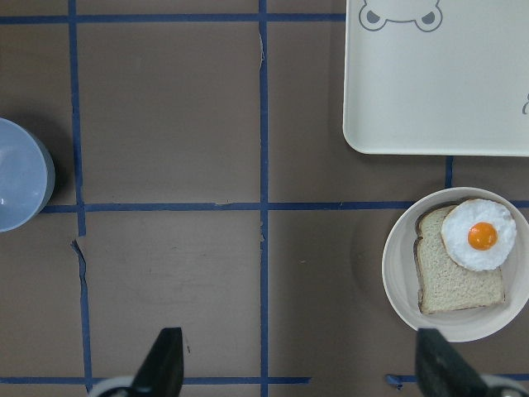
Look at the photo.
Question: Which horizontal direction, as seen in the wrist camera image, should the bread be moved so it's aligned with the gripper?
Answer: Left

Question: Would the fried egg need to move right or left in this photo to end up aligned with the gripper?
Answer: Left

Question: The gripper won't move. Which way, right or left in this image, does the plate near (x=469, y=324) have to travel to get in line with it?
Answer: Left

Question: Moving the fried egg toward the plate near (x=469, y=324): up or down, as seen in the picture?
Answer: Down

